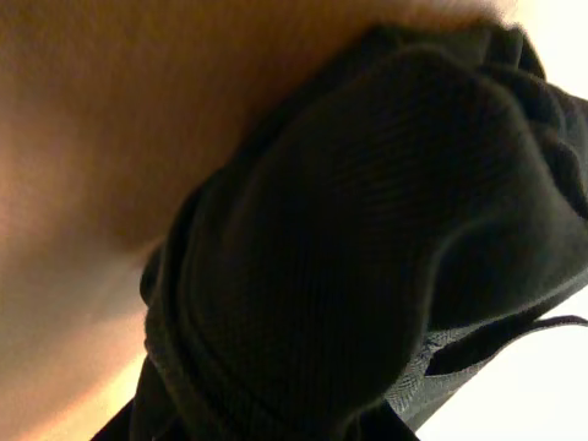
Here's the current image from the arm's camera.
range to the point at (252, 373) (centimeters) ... 6.8
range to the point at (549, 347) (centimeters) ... 43.3
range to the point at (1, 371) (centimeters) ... 12.4
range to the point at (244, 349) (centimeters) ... 6.9
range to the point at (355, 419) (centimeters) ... 6.1
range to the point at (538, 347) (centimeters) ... 44.0
